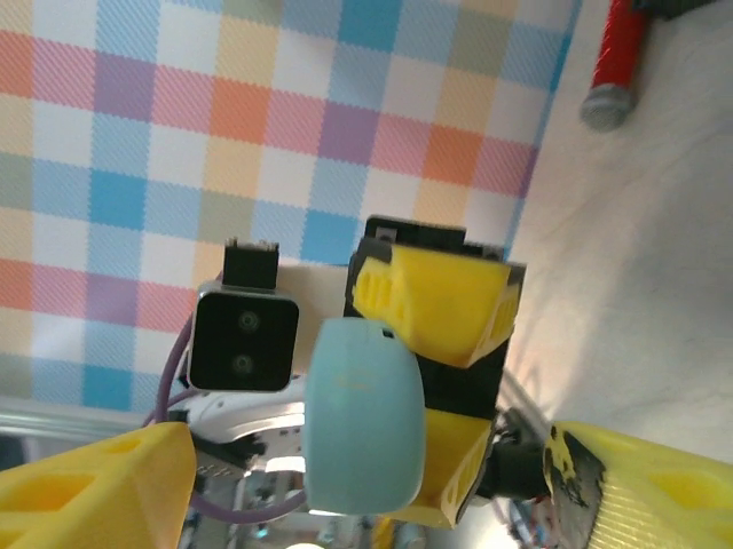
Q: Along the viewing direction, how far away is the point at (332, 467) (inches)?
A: 3.5 inches.
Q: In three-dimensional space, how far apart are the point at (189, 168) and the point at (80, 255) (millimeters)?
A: About 242 millimeters, straight-line.
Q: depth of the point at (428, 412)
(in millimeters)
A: Close to 165 millimeters.
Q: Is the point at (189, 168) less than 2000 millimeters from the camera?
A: yes
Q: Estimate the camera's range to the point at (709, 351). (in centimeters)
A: Roughly 35.2 centimeters.
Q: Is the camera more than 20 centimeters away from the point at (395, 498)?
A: no
